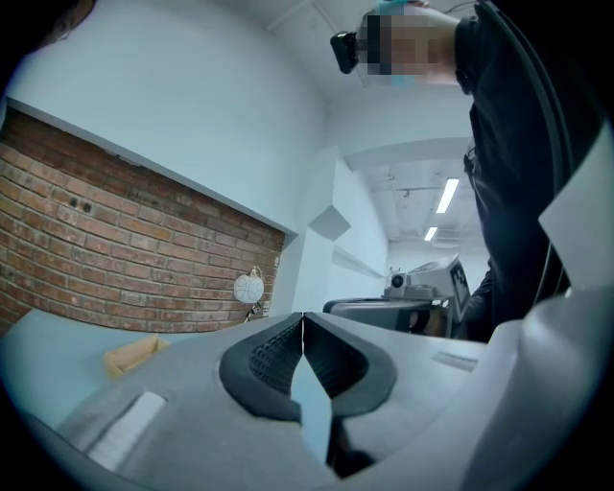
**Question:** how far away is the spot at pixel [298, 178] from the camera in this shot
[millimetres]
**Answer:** Around 948 millimetres.

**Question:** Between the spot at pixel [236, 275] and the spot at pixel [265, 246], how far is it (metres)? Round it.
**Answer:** It's about 0.26 metres.

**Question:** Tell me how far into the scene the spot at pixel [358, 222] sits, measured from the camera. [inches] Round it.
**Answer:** It's about 81 inches away.

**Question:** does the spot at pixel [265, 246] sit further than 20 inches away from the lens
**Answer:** Yes.

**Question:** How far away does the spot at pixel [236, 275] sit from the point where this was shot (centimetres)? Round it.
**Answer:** Roughly 77 centimetres.

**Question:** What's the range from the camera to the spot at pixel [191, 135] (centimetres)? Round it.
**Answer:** Around 41 centimetres.

